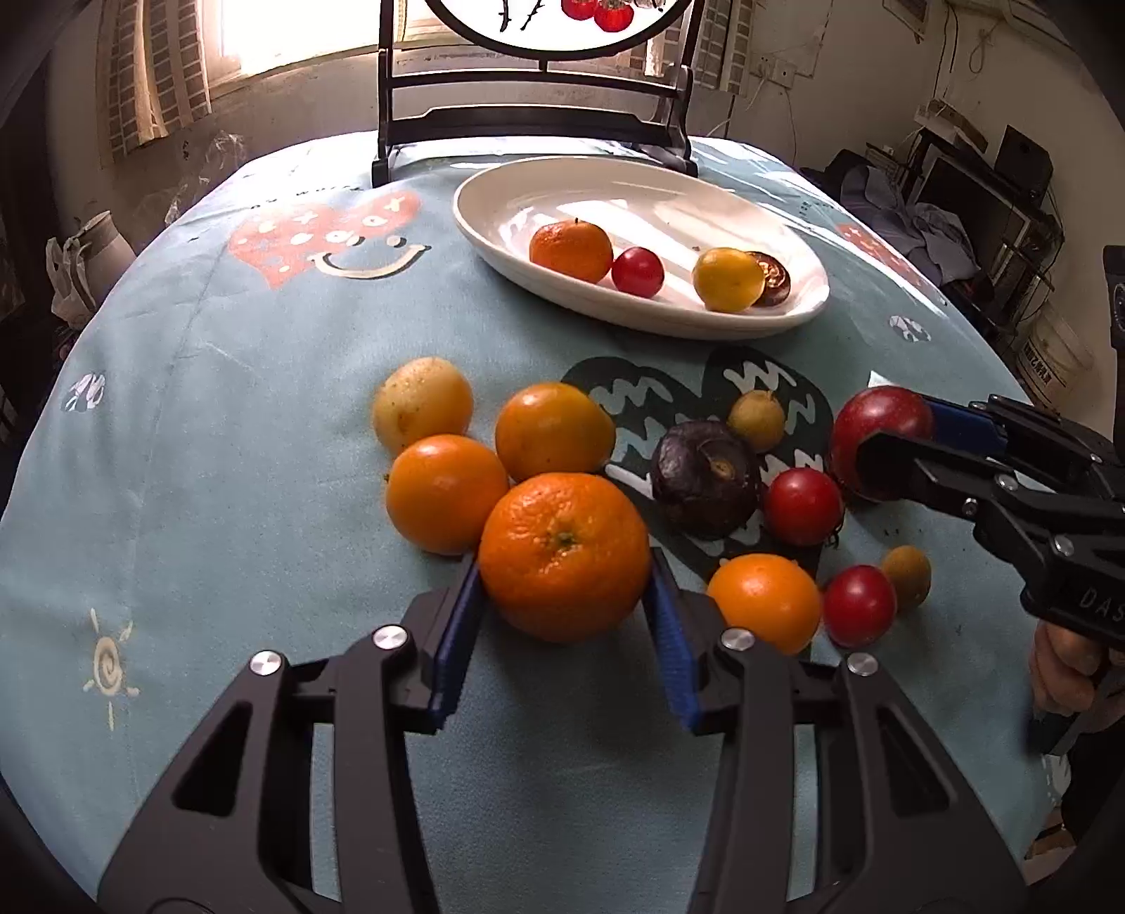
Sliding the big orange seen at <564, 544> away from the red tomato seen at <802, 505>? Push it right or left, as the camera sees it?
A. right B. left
B.
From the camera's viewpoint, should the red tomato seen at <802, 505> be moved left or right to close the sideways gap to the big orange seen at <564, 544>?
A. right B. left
B.
